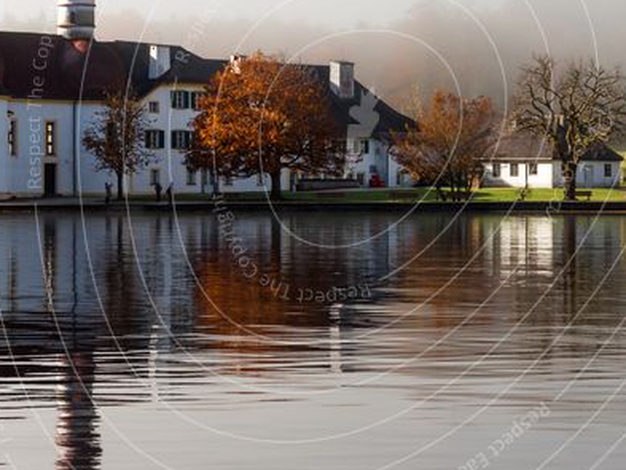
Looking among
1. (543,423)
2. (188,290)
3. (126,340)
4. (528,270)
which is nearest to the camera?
(543,423)

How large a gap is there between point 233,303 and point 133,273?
38.2ft

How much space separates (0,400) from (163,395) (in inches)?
82.0

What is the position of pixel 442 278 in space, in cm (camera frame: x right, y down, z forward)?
(333, 111, 5340)

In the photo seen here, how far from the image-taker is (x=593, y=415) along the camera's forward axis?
25.0 metres

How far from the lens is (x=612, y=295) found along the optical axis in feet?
151

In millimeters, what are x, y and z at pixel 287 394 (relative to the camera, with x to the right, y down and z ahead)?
(-332, 2081, 27099)

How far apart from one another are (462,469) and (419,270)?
36007 mm

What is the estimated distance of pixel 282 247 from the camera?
236 ft

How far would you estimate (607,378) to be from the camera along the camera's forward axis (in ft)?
94.9

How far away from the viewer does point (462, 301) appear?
145ft

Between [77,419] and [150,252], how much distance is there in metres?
43.7

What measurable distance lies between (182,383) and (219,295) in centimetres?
1780

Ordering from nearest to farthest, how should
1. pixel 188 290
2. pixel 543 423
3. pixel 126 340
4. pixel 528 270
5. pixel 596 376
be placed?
1. pixel 543 423
2. pixel 596 376
3. pixel 126 340
4. pixel 188 290
5. pixel 528 270

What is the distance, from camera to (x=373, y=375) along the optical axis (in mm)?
29540

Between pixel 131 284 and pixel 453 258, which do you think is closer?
pixel 131 284

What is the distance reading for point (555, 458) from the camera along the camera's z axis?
21788 millimetres

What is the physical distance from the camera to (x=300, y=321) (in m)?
39.2

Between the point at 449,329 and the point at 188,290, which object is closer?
the point at 449,329

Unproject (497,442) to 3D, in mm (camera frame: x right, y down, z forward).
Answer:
(2041, 2287, 22861)

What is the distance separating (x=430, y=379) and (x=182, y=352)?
5090 mm

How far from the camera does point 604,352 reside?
107 ft

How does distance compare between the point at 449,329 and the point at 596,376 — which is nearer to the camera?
the point at 596,376
